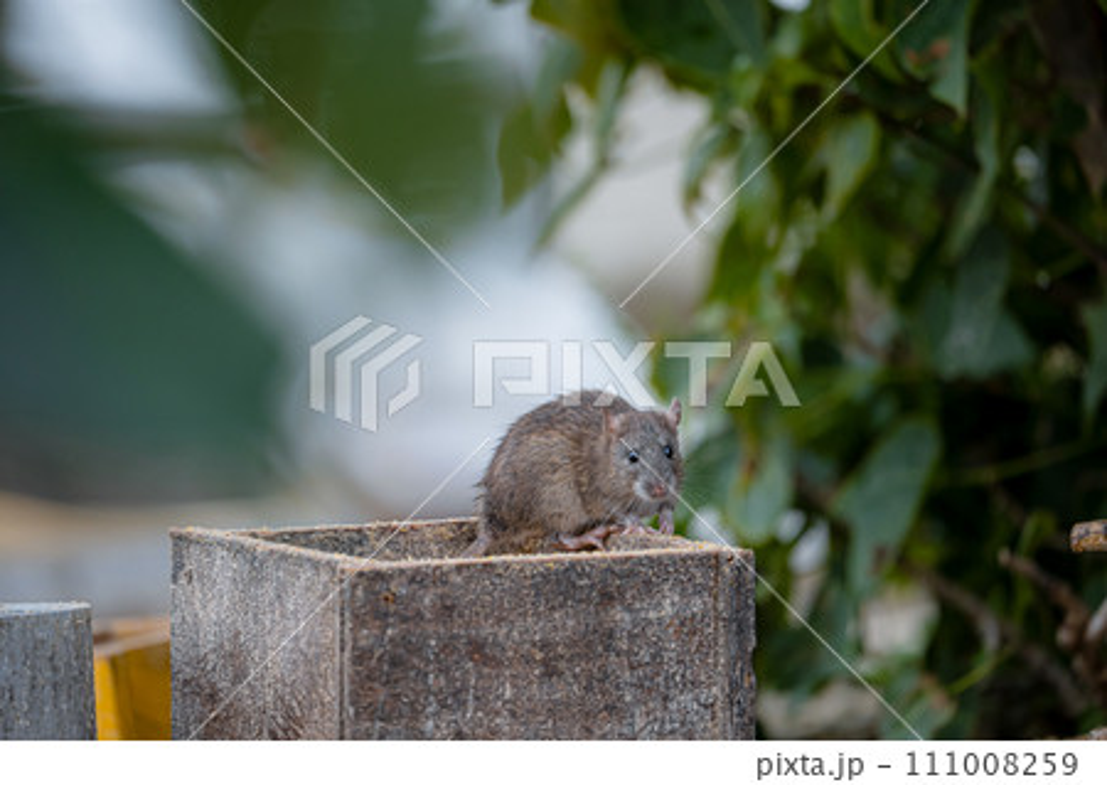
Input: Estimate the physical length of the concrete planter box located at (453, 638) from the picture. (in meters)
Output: 0.36 m
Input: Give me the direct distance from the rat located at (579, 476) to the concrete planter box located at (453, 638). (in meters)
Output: 0.32 m
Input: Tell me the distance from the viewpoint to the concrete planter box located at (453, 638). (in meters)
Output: 1.43 m
